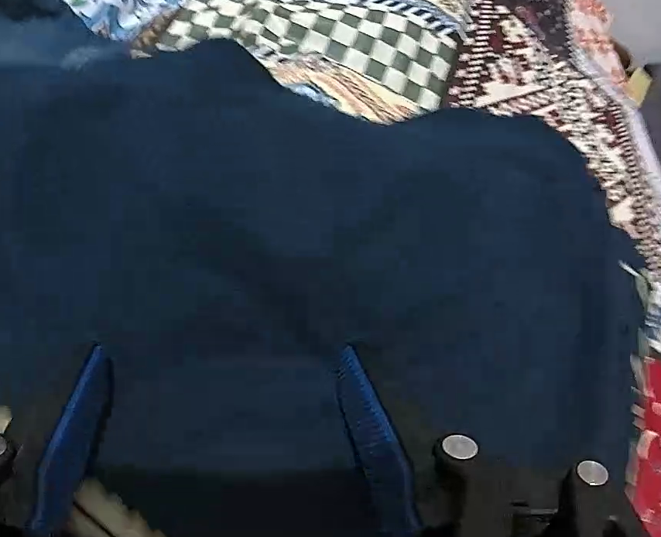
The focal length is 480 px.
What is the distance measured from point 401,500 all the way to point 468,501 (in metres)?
0.012

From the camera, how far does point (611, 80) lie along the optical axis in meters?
0.436

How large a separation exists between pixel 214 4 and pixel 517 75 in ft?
0.817

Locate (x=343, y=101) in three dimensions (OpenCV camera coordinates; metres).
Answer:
(0.008, -0.078, 0.218)

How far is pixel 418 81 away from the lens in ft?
1.015

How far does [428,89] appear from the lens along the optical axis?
31.2 centimetres

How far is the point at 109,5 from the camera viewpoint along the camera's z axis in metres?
0.333

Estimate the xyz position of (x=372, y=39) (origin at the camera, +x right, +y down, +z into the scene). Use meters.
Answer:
(0.035, -0.153, 0.300)

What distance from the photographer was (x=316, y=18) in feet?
0.976

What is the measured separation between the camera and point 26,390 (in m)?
0.096

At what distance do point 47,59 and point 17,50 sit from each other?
0.096ft

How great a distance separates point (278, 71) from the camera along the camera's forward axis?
238 millimetres

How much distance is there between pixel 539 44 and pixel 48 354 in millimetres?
448

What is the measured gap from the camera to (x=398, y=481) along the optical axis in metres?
0.077

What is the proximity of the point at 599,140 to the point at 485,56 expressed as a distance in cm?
13.1

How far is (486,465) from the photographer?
75 millimetres

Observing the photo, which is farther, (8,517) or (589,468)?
(589,468)

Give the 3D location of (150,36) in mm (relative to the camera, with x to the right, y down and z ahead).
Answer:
(-118, -160, 284)

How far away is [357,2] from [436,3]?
6.3 cm
